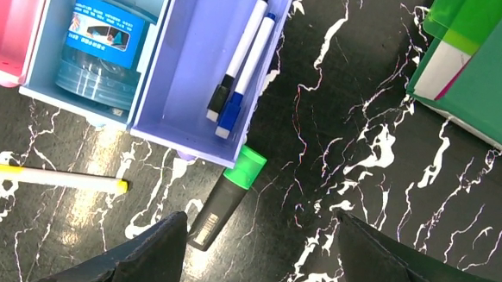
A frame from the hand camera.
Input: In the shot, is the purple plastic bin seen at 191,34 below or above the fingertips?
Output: above
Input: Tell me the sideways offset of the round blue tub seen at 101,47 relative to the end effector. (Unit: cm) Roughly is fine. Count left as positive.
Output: 11
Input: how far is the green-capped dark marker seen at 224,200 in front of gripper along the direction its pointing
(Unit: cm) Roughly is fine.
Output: 10
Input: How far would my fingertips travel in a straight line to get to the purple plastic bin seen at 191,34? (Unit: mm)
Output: 206
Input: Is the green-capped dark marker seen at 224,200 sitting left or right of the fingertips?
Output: left
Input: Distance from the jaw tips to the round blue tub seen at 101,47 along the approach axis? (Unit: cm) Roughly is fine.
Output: 13
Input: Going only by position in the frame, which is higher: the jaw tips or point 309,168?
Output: point 309,168
